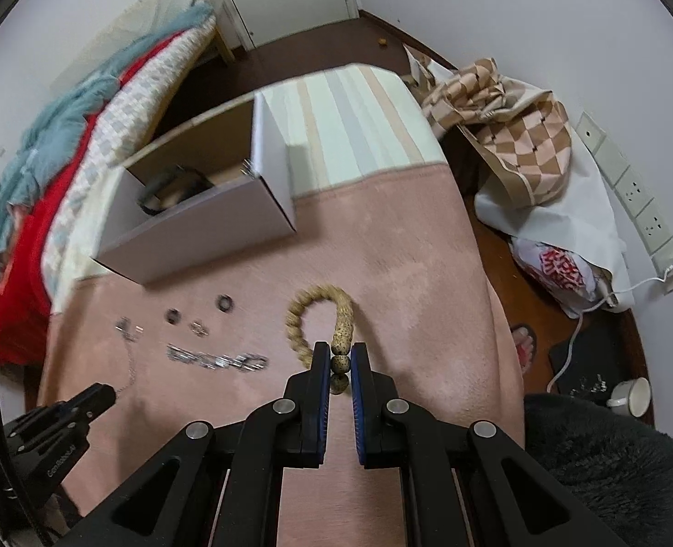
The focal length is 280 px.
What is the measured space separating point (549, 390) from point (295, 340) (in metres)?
0.592

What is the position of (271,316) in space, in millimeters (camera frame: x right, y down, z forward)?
(-47, 31, 197)

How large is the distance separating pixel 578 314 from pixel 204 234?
703 millimetres

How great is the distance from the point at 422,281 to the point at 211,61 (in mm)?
2478

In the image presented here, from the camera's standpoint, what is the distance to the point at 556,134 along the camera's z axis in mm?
408

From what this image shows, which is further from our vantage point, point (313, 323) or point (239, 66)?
point (239, 66)

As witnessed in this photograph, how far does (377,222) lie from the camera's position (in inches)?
8.22

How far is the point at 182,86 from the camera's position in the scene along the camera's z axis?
1.593 metres

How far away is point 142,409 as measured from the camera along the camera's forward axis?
188mm

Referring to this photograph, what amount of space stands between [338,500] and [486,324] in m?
0.148

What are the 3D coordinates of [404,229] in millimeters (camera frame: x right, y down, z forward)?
(49, -32, 202)

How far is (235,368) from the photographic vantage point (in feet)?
0.611

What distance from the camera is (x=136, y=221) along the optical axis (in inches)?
9.55

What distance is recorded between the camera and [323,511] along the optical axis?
13.3cm

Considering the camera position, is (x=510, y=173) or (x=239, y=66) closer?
(x=510, y=173)

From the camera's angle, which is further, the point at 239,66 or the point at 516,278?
the point at 239,66

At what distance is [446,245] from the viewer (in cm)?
19.0

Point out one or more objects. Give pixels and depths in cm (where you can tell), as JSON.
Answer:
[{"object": "checkered bag", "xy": [511, 141], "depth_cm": 50.4}, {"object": "wooden bead bracelet", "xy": [316, 304]}]
